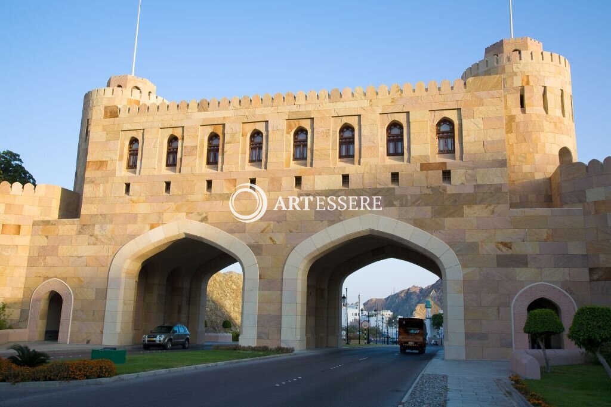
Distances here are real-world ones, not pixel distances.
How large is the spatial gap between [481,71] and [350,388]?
72.9 feet

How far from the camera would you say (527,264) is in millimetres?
21938

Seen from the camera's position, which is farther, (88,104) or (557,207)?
(88,104)

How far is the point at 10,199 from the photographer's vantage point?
27391 mm

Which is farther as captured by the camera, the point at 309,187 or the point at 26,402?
the point at 309,187

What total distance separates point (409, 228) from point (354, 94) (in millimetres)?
7284

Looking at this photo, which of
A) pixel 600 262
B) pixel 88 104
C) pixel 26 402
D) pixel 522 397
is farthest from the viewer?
pixel 88 104

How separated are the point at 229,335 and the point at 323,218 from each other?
788 inches

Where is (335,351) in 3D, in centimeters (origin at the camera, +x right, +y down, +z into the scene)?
(168, 828, 2903)

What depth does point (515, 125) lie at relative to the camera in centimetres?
2745

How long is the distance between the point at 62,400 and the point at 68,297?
59.2 feet

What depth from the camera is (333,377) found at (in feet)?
48.5

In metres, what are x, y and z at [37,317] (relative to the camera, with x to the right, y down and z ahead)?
(-13.49, 5.75, 26.16)

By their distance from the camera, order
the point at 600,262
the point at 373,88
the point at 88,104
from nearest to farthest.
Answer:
the point at 600,262 → the point at 373,88 → the point at 88,104

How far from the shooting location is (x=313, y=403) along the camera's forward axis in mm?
10070

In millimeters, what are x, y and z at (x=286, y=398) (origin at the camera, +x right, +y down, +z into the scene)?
(-391, 3945, 10500)

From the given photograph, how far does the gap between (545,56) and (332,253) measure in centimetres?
1584

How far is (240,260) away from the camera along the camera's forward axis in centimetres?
2488

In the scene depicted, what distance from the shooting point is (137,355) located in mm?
19062

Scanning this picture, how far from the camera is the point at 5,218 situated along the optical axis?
88.5 feet

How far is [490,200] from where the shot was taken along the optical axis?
2283 cm

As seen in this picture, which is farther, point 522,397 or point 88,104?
point 88,104

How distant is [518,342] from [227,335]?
2451 cm
